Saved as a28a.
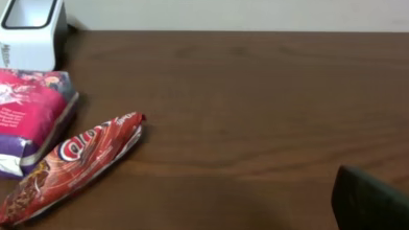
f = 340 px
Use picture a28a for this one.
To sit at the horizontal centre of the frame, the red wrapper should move right.
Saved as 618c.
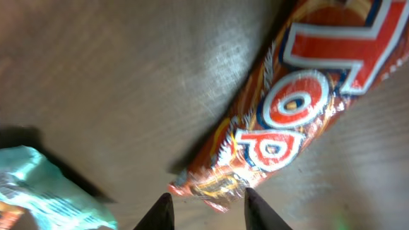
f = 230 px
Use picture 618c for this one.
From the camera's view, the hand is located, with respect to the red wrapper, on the left.
